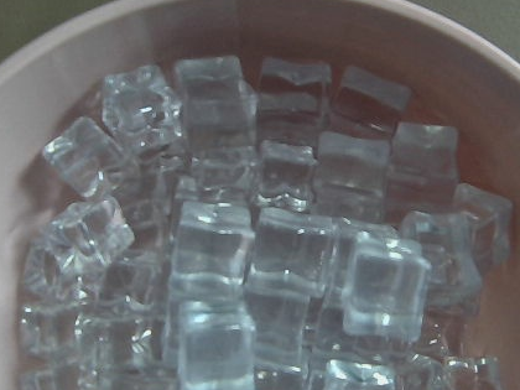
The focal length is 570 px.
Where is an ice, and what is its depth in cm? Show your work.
Pixel: (369, 103)
Opposite edges: (336, 94), (399, 119)
Size in the image = √((399 − 336)² + (119 − 94)²) = 68 px
Physical size ≈ 2.2 cm
Depth = focal length × physical size / size in the image = 570 × 2.2 / 68 = 18.4 cm
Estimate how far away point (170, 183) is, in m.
0.184
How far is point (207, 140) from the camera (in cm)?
18.1
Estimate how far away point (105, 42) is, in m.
0.143
